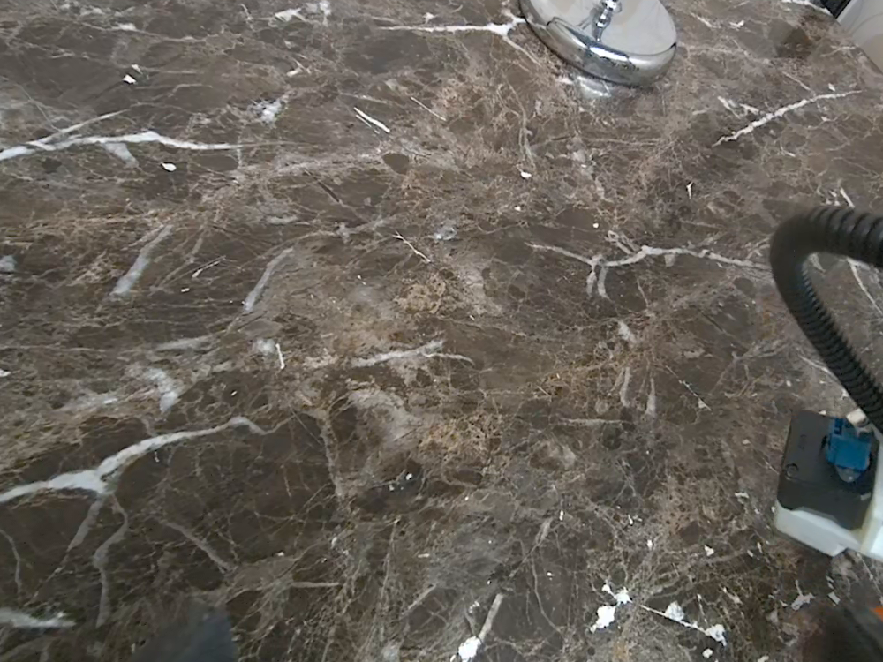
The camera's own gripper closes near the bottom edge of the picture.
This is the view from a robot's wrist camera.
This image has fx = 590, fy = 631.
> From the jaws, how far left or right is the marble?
15.5 cm left
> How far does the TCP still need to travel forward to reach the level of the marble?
approximately 19.5 cm
